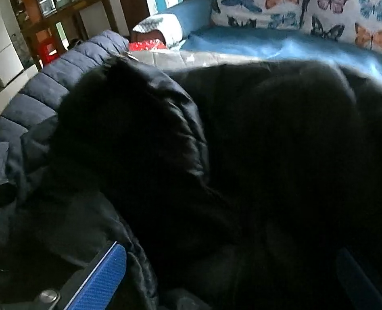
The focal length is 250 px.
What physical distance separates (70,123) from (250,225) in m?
0.117

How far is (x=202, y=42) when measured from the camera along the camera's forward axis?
46.36 inches

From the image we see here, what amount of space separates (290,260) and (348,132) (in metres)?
0.058

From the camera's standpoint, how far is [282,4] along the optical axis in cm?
111.2

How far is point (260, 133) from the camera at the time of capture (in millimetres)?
94

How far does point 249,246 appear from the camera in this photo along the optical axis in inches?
3.98

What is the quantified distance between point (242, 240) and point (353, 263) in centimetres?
5.0

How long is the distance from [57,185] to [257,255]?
11.8cm

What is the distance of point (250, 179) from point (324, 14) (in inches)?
53.27

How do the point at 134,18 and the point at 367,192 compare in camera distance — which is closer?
the point at 367,192

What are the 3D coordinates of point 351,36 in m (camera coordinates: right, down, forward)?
(0.801, -0.641, 0.964)

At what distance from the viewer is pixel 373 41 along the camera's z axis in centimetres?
89.8

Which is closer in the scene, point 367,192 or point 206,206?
point 367,192

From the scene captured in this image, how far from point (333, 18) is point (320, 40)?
0.160 meters

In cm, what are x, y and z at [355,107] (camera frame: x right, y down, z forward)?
(5.4, -1.7, 6.8)

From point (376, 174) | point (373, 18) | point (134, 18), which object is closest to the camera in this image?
point (376, 174)

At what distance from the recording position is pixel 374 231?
64mm

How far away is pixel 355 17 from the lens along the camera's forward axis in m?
0.907

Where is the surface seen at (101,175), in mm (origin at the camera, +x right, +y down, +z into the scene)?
(-50, 11, 129)

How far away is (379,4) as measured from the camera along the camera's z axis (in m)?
0.782

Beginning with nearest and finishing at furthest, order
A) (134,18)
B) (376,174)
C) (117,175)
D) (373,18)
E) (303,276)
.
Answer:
(376,174) → (303,276) → (117,175) → (373,18) → (134,18)

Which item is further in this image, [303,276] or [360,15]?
[360,15]

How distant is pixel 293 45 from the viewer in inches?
39.53
